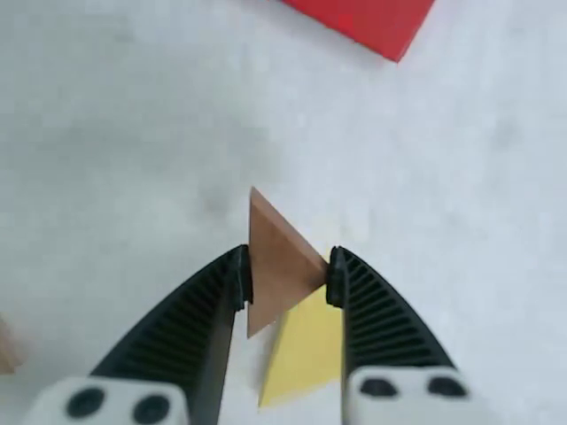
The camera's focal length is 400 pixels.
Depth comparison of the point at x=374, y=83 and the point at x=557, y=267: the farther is the point at x=557, y=267.
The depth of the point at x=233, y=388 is 20.8 centimeters.
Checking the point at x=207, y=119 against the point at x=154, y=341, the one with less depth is the point at x=154, y=341.
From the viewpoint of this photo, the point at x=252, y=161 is 14.8 centimeters away.
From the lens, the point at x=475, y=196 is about 15.0 centimeters away.
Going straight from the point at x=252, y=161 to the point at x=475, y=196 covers 8.4 centimeters.
